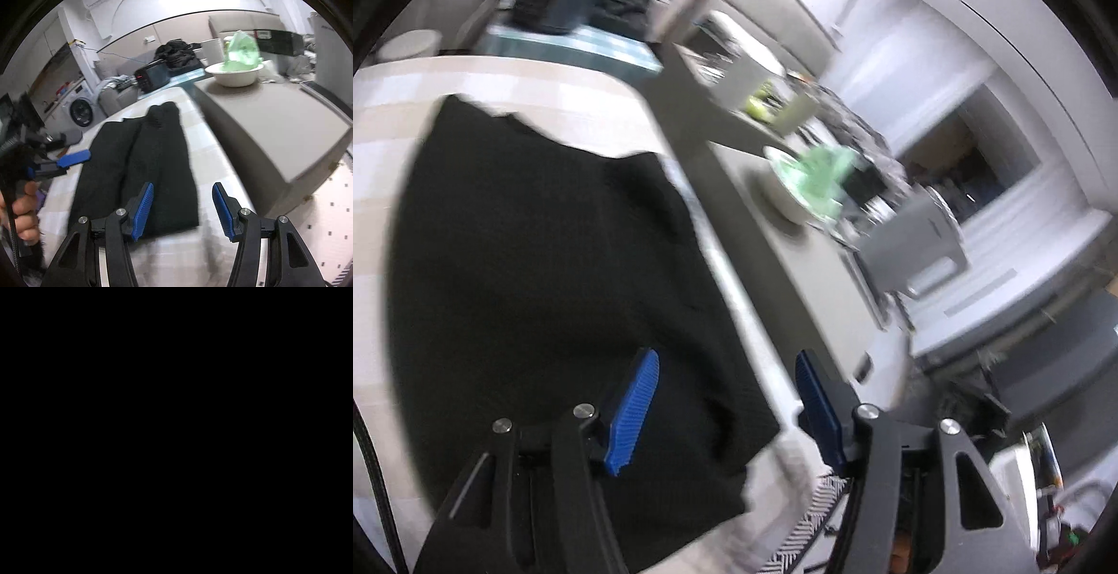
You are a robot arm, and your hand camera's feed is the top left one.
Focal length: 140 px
- I want to know how far the black garment near column 141, row 168 is from the camera. Use inches. Number only.
= 8.9
- I want to know how far point column 231, row 207 is from the camera. Use inches. Number only.
= 3.1
- I want to know how far the desk near column 198, row 141 is from the camera. Use inches. Number only.
= 10.3
- I want to know how far point column 126, row 152 is from the camera. Use inches. Number only.
= 10.7
